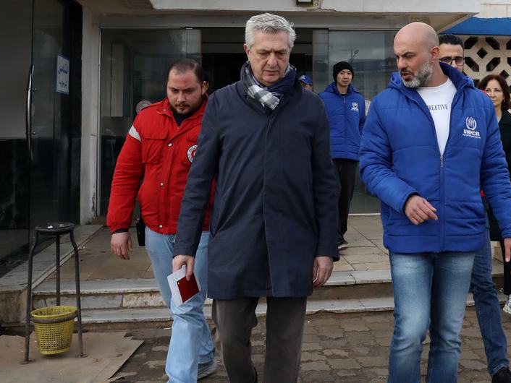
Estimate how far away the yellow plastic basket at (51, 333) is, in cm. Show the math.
Edge pixels: (53, 305), (53, 355)
Real size ~ 31.6 cm
Size in the image = 355 - 305 = 50 px
Focal length ~ 640 px
Depth = focal length * real size / size in the image = 640 * 31.6 / 50 = 404.5 cm
